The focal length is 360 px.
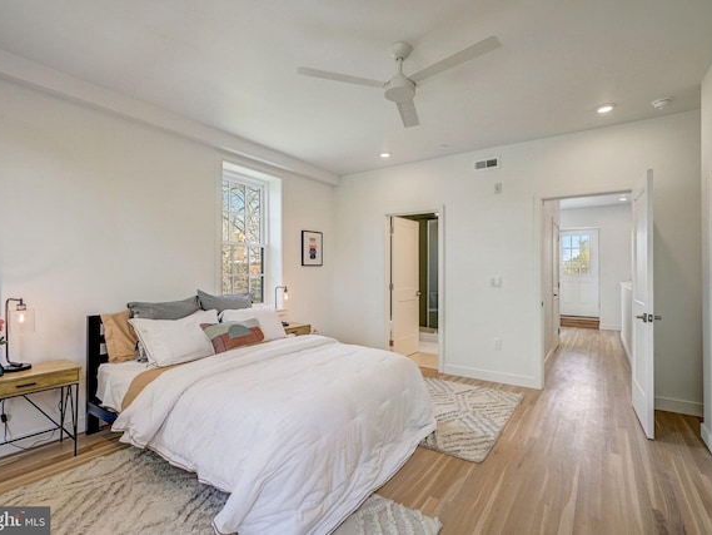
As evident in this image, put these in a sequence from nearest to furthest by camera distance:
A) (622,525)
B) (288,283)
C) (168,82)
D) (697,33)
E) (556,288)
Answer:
(622,525) → (697,33) → (168,82) → (288,283) → (556,288)

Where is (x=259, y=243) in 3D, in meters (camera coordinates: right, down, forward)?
(-1.24, -0.31, 4.73)

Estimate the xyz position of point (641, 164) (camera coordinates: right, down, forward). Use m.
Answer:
(2.74, -0.99, 3.43)

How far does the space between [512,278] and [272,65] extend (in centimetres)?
324

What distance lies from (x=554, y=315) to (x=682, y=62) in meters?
4.15

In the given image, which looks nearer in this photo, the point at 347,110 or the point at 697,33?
the point at 697,33

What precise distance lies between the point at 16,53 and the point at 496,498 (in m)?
4.18

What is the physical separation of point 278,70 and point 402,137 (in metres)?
1.67

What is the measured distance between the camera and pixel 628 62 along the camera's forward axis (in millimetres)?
2487

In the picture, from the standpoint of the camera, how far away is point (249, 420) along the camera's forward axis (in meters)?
1.84

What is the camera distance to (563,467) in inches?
93.5

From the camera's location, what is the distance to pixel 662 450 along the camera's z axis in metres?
2.57

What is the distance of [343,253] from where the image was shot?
552cm

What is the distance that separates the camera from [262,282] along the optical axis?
476 cm

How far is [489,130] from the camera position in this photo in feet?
12.3

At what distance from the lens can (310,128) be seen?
3724 mm

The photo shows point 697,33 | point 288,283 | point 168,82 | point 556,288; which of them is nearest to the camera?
point 697,33

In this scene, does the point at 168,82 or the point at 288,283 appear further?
the point at 288,283

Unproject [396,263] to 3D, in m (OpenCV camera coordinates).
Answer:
(0.58, -0.06, 5.25)

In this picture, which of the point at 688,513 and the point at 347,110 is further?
the point at 347,110

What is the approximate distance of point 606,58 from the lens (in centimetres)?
245

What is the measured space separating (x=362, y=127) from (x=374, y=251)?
194 centimetres

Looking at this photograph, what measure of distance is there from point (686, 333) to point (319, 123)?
3.94 metres
